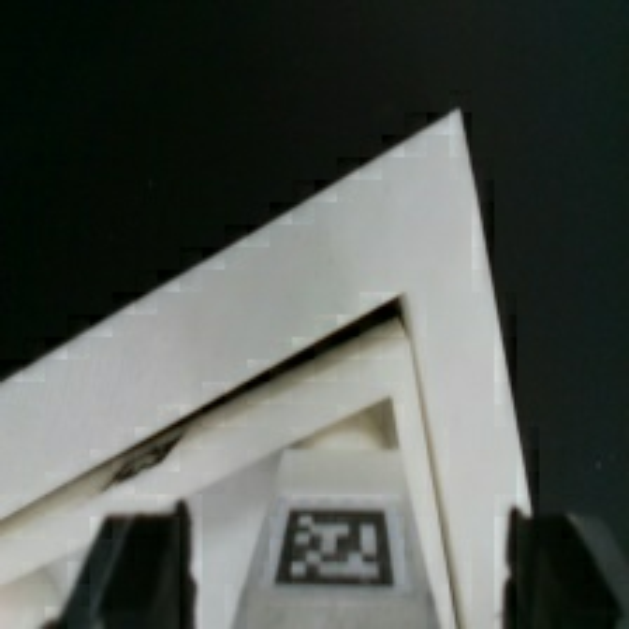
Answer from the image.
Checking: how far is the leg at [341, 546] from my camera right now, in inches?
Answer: Roughly 3.1 in.
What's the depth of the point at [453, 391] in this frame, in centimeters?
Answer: Roughly 10.9 cm.
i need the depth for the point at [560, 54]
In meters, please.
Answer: Roughly 0.128 m.
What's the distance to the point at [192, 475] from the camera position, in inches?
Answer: Roughly 4.5 in.
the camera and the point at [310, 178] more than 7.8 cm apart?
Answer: Yes.
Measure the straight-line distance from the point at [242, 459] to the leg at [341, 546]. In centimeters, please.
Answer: Roughly 4.0 cm.
